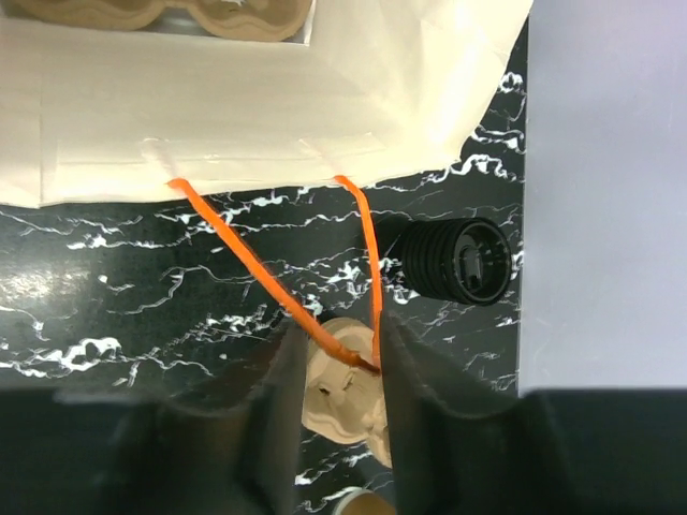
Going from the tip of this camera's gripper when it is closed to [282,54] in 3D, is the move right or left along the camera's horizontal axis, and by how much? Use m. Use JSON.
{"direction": "left", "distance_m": 0.051}

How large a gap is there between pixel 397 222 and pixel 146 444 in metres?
0.456

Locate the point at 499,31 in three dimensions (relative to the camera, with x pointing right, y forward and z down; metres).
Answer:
(0.068, 0.188, -0.104)

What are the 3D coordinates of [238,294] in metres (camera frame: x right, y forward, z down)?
(-0.104, 0.402, 0.031)

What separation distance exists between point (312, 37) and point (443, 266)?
0.781ft

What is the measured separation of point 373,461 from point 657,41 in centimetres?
54.7

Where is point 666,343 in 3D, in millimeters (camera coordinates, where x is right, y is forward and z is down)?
(334, 436, 86)

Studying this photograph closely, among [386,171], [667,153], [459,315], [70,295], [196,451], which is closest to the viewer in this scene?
[196,451]

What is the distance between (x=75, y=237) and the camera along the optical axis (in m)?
0.334

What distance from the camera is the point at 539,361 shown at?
1.898 feet

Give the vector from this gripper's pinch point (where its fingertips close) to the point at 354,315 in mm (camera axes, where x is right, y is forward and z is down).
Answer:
(10, 318, 40)

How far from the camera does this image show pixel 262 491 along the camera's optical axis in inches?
2.56

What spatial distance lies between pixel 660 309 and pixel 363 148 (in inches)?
15.77

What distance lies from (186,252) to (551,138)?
0.457m

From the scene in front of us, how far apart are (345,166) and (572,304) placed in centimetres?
43.9

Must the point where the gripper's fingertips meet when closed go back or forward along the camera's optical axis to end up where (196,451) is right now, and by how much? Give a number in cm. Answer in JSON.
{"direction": "back", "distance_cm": 10.4}

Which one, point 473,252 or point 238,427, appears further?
point 473,252

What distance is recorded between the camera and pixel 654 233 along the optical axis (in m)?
0.437

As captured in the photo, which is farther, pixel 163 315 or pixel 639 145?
pixel 639 145

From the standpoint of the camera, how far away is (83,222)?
0.335 m

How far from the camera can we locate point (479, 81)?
0.202 meters

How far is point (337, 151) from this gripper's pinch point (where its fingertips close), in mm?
102

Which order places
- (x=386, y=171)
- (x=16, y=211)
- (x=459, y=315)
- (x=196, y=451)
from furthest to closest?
(x=459, y=315) → (x=16, y=211) → (x=386, y=171) → (x=196, y=451)

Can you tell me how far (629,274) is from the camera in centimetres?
46.2

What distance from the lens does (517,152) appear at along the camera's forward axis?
0.559m

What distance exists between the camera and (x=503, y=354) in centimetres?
59.1

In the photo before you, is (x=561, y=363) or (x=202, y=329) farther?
(x=561, y=363)
